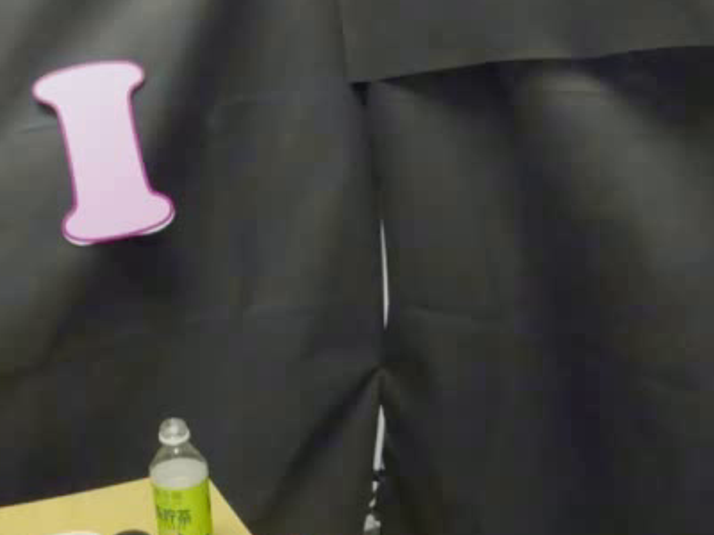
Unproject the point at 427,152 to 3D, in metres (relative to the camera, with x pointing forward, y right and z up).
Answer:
(0.906, 0.123, 0.205)

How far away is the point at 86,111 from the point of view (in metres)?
0.738

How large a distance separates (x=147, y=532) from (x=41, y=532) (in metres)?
0.144

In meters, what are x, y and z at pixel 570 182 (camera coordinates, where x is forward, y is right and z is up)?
(0.718, 0.293, 0.128)

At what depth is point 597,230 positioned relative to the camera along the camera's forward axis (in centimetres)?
70.1

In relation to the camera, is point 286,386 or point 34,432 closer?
point 34,432

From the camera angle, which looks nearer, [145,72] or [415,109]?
[145,72]

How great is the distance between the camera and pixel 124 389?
0.792m

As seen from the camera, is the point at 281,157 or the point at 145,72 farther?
the point at 281,157

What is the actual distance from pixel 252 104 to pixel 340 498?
86.0 centimetres

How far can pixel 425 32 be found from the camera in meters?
0.829

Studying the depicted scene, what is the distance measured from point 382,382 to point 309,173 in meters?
0.462

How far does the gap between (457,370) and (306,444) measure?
0.316 metres

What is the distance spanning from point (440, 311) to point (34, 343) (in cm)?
63.9

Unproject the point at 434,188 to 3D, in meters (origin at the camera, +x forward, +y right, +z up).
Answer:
(0.913, 0.131, 0.142)

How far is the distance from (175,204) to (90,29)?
344 millimetres

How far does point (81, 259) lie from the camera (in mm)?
740

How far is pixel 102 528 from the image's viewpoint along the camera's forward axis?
60.0cm

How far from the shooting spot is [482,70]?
780 millimetres

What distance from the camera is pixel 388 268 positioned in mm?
1030

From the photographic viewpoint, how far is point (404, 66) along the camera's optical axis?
0.879 m
